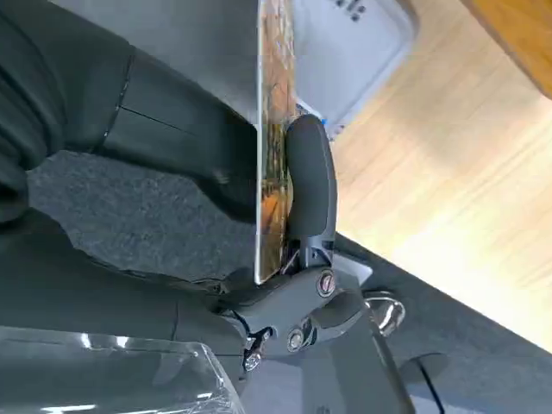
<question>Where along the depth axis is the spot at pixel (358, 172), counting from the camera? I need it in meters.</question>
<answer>0.219 m.</answer>
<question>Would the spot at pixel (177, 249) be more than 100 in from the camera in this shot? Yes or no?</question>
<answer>No.</answer>
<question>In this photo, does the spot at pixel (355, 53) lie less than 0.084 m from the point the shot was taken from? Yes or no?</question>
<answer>No.</answer>
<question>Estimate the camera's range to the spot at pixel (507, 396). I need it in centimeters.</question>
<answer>240.3 cm.</answer>
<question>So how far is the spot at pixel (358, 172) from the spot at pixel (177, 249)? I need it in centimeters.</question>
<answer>108.1 cm.</answer>
